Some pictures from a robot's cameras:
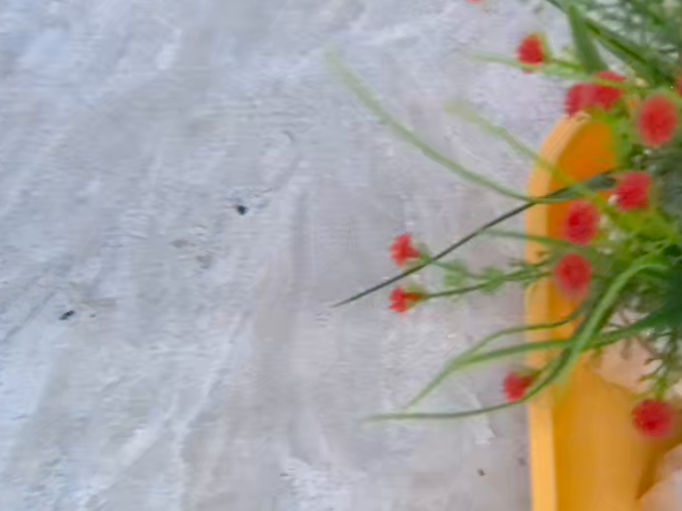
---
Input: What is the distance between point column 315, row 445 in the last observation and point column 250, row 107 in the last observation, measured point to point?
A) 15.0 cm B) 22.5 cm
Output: A
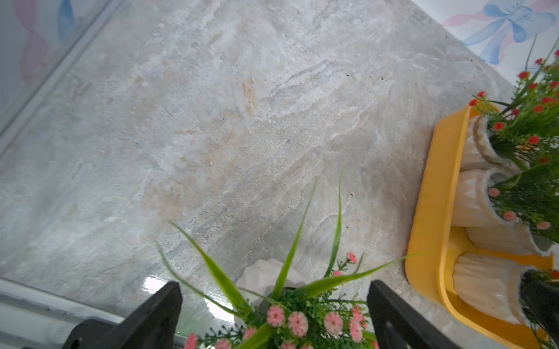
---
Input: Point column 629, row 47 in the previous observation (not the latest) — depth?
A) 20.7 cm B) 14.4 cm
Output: B
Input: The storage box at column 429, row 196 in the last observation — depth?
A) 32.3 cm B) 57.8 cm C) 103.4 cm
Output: A
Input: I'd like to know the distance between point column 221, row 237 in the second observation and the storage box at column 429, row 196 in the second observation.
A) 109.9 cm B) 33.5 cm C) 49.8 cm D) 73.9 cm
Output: B
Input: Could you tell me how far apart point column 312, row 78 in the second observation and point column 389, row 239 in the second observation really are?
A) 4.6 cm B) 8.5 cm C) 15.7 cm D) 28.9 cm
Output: D
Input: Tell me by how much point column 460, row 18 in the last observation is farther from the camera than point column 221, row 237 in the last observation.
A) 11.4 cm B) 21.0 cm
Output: B
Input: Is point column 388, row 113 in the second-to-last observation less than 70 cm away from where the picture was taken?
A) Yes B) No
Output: A
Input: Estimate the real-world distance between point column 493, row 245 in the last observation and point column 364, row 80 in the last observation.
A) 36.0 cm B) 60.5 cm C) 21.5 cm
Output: A
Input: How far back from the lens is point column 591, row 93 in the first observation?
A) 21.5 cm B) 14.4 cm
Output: B
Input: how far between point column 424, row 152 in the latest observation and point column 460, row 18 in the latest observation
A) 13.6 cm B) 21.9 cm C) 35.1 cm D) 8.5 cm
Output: C
